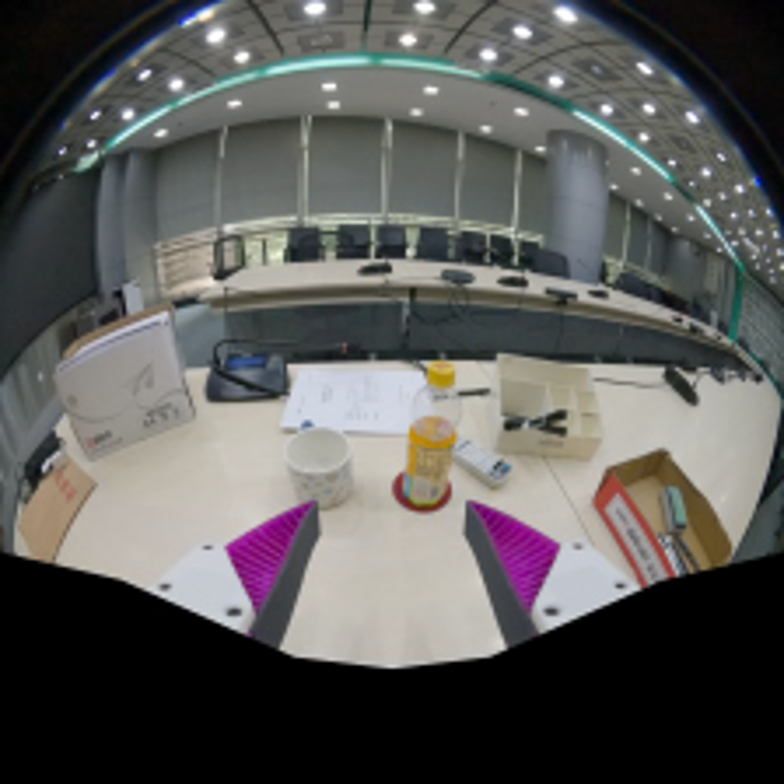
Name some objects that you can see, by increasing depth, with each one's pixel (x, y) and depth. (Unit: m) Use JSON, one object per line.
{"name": "white remote control", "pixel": [488, 467], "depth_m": 0.458}
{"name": "white patterned mug", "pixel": [320, 470], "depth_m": 0.470}
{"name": "beige compartment organizer", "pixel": [526, 386], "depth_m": 0.552}
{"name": "white paper sheet", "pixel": [344, 400], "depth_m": 0.620}
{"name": "black office chair", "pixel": [628, 285], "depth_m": 2.878}
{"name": "black office chair", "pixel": [544, 260], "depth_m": 2.990}
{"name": "black office chair", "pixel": [302, 243], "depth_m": 3.886}
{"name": "black office chair", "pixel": [393, 243], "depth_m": 4.600}
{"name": "black office chair", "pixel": [432, 243], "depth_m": 4.623}
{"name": "black office chair", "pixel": [470, 243], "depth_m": 4.909}
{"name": "black office chair", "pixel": [502, 253], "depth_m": 5.254}
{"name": "black office chair", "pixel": [526, 250], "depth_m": 5.328}

